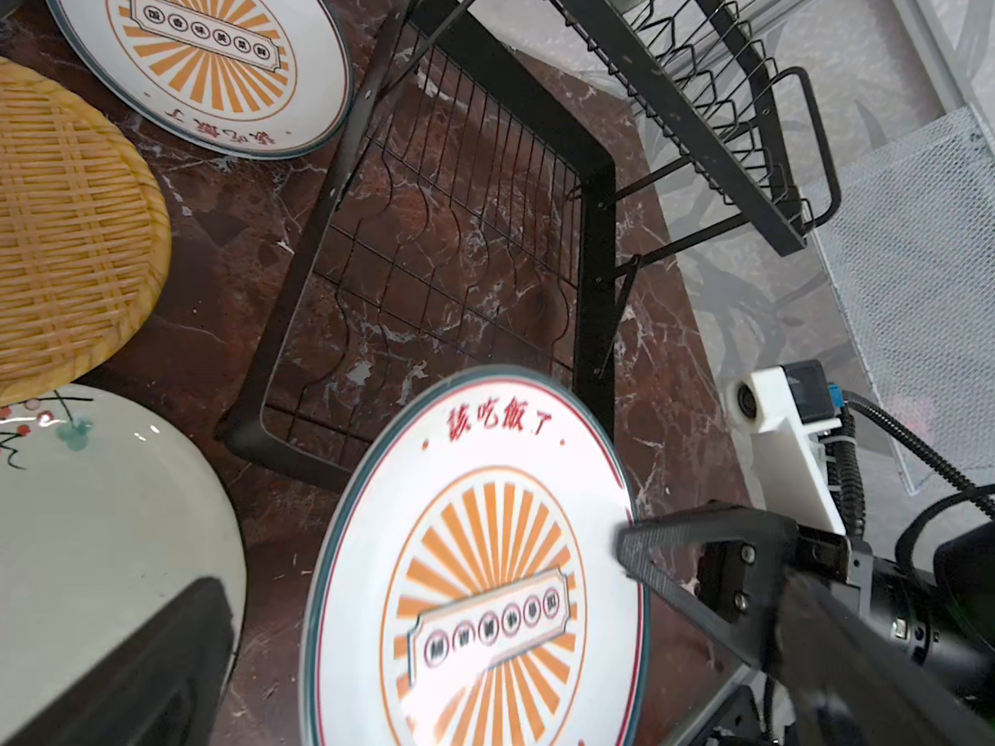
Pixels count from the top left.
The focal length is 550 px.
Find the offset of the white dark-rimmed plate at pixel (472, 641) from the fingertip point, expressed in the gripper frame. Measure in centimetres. left 1.1 cm, down 12.4 cm and forward 7.7 cm
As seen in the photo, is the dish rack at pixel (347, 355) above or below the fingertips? above
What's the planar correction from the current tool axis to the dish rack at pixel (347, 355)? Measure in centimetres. left 10.9 cm and down 12.4 cm
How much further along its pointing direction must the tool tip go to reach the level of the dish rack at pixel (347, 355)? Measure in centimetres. 27.7 cm
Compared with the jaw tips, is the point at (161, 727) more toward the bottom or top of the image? bottom
